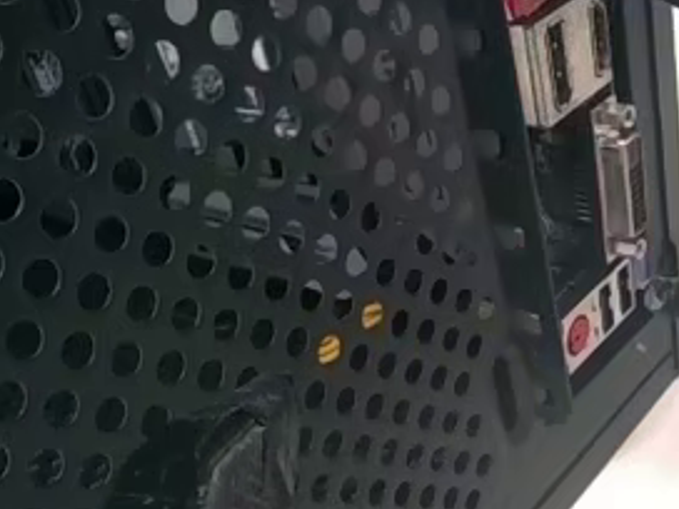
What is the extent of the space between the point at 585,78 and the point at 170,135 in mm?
102

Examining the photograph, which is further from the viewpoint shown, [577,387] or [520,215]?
[577,387]

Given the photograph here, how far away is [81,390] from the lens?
0.123 metres

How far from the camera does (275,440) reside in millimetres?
105

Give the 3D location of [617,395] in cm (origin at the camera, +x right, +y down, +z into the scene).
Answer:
(6.7, 3.4, 23.0)

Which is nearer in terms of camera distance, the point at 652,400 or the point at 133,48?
the point at 133,48

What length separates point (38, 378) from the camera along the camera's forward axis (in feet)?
0.389

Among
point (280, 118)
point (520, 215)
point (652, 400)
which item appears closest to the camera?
point (280, 118)

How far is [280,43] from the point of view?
13.7cm

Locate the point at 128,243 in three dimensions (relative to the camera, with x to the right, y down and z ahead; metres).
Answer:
(-0.025, -0.001, 0.124)

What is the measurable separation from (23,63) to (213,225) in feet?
0.107

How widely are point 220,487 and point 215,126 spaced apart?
0.057 meters

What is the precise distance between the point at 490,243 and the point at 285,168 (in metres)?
0.053

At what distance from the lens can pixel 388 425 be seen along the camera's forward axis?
0.549 ft

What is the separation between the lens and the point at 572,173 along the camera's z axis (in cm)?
20.3

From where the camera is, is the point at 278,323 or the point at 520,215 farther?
the point at 520,215

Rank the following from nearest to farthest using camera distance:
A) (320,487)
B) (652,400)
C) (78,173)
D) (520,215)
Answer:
1. (78,173)
2. (320,487)
3. (520,215)
4. (652,400)

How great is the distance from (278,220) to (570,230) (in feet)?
0.286

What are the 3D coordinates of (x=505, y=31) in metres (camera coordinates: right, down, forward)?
(0.028, -0.037, 0.166)

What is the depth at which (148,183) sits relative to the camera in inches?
4.93

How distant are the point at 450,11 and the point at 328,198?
0.039 metres

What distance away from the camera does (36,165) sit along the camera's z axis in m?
0.115

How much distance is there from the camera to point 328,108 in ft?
0.475
